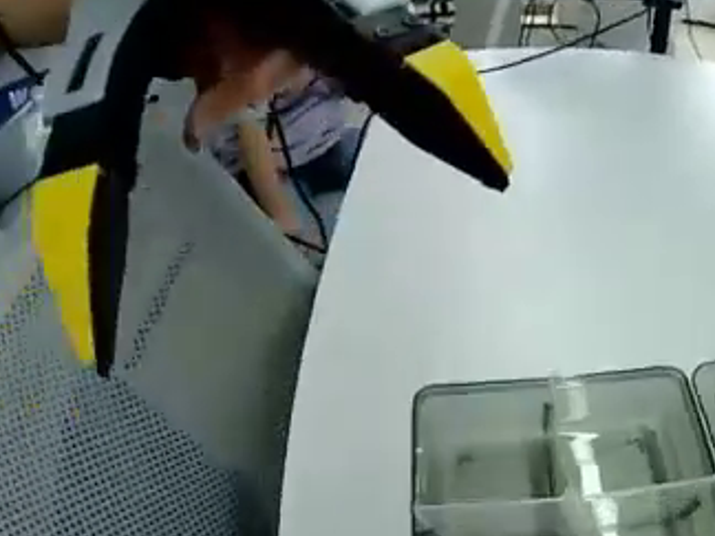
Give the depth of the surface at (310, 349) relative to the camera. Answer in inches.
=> 11.2
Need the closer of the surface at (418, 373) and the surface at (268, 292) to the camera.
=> surface at (418, 373)
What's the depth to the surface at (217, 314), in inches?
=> 10.9
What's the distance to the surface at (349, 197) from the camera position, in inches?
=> 15.7
